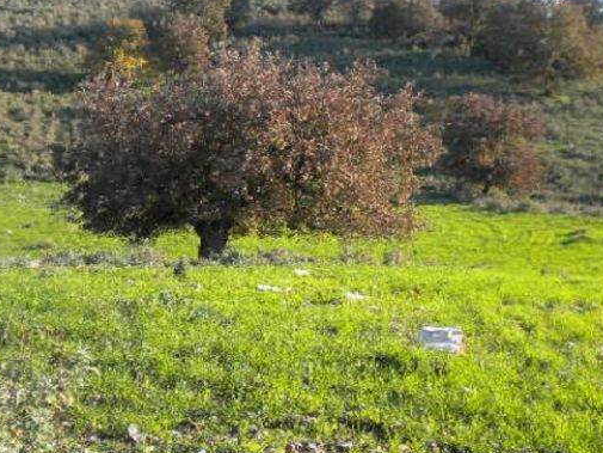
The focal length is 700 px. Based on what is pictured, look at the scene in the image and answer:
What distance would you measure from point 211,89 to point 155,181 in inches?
101

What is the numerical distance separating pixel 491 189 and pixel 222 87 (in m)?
32.9

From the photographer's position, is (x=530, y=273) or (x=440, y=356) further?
(x=530, y=273)

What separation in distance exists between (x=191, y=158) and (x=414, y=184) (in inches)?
258

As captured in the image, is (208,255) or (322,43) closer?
(208,255)

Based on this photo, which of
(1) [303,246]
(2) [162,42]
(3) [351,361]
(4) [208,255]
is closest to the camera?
(3) [351,361]

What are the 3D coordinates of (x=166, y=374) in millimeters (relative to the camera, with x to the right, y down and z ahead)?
(-1555, 1702, 8169)

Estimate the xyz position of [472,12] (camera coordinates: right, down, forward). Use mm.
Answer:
(17612, -22050, 71854)

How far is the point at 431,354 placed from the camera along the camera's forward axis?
900 cm

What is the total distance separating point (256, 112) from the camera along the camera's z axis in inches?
607

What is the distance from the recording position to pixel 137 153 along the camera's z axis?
53.7ft

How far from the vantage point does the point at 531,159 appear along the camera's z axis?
144 feet

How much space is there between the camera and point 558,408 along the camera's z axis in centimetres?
820

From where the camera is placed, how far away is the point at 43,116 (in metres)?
49.6

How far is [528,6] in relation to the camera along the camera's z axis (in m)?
63.4

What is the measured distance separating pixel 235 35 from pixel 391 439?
68861 millimetres

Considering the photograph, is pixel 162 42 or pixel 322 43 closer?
pixel 162 42

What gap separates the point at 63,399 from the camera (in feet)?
13.1

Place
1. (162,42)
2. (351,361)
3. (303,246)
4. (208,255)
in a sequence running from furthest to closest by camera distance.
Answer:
1. (162,42)
2. (303,246)
3. (208,255)
4. (351,361)

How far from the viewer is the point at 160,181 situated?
16.7 metres

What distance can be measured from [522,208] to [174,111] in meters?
28.2

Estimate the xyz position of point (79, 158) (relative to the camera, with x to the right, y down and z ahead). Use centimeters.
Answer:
(-561, -172, 1765)

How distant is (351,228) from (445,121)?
28419mm
